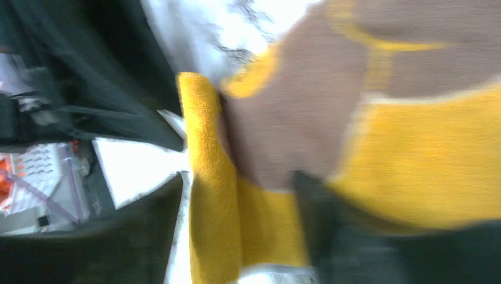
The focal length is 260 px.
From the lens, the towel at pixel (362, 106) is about 117mm away.
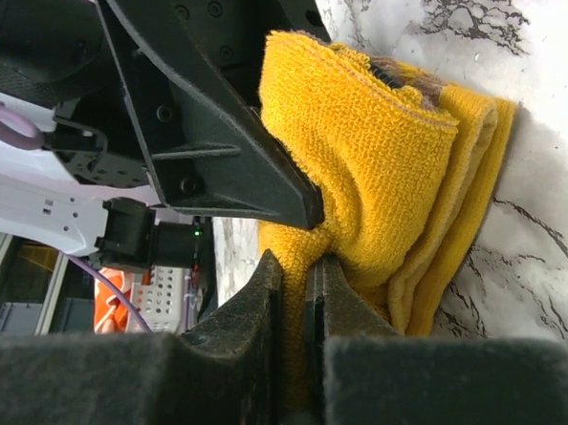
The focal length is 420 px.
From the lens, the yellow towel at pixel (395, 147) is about 109mm away.
